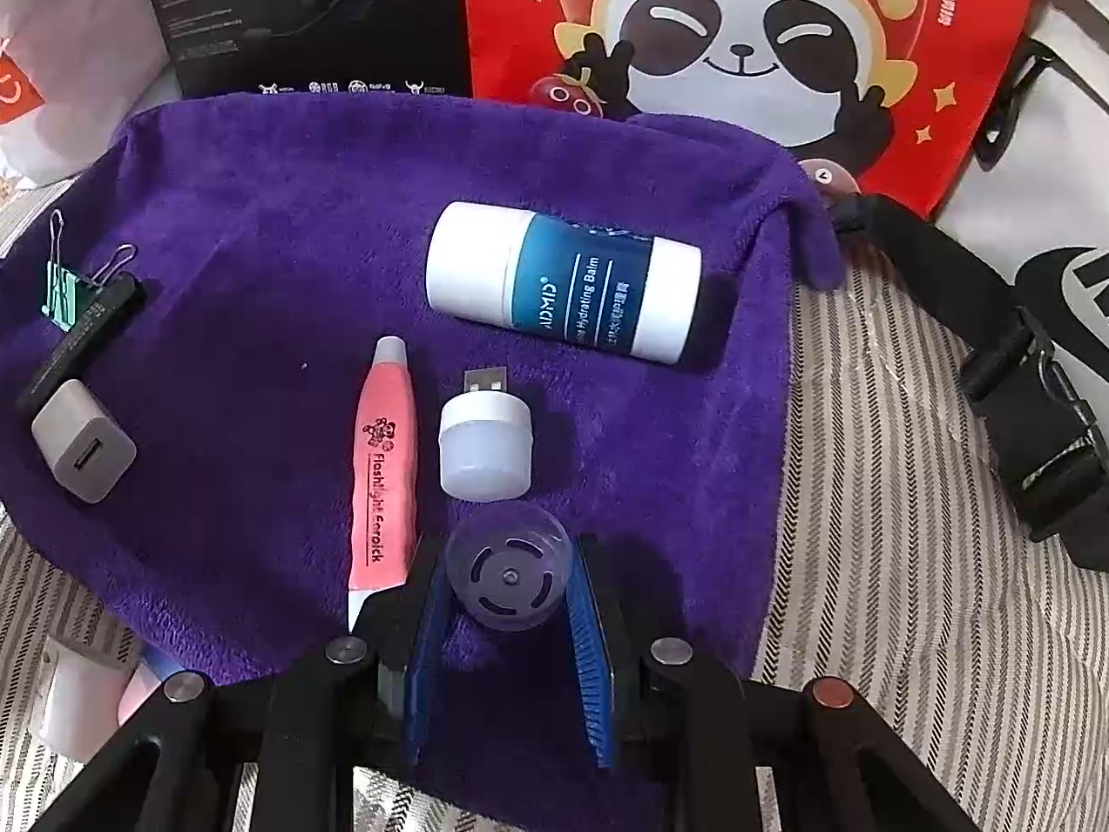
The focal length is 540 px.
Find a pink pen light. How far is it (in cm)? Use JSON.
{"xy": [383, 462], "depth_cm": 13.1}
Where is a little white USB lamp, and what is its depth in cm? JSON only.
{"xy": [483, 442], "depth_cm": 12.4}
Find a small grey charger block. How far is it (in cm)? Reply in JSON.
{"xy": [83, 450], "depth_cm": 12.5}
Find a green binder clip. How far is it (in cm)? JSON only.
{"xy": [61, 296], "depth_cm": 17.2}
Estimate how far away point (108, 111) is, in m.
0.240
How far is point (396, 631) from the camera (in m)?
0.083
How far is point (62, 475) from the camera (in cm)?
11.9
